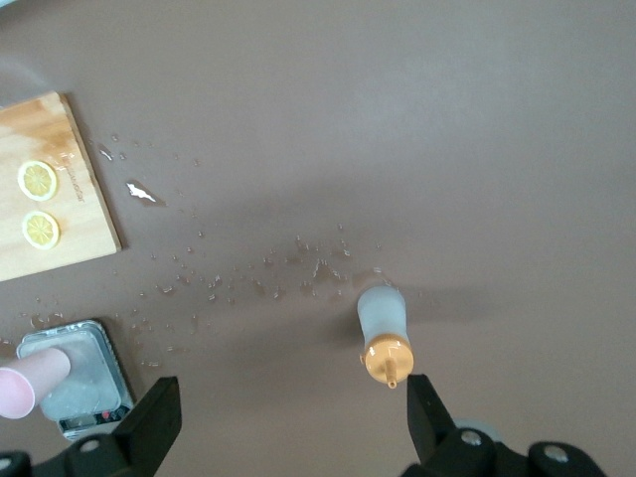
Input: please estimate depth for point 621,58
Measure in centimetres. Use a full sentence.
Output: Judging by eye, point 621,58 is 47.4 cm from the camera.
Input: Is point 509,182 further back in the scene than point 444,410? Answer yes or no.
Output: yes
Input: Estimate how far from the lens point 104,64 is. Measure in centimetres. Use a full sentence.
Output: The camera is separated from point 104,64 by 53.3 cm.
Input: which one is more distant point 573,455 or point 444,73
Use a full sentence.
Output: Between point 573,455 and point 444,73, the more distant from the lens is point 444,73.
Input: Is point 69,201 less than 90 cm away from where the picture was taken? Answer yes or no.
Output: yes
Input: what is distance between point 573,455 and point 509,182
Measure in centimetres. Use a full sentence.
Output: The estimated distance from point 509,182 to point 573,455 is 48.7 cm.
